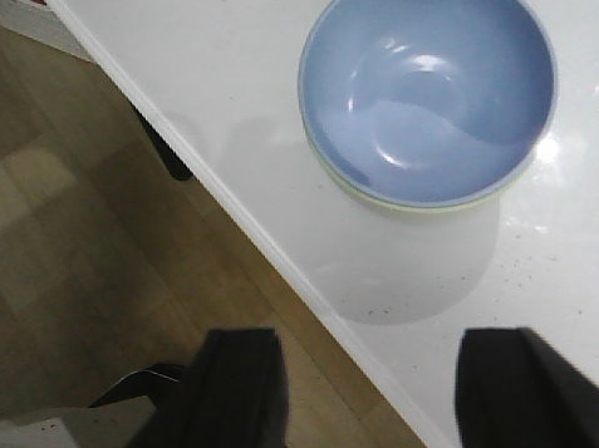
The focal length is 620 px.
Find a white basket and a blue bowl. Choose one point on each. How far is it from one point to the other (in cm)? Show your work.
White basket: at (21, 13), depth ≈ 134.5 cm
Blue bowl: at (428, 79), depth ≈ 38.0 cm
Difference across the image ≈ 83.8 cm
Depth difference = 134.5 − 38.0 = 96.5 cm
Distance = √(difference across the image² + depth difference²) = √(83.8² + 96.5²) = 127.8 cm
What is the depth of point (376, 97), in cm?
37.5
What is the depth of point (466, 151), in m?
0.37
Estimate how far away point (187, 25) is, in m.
0.44
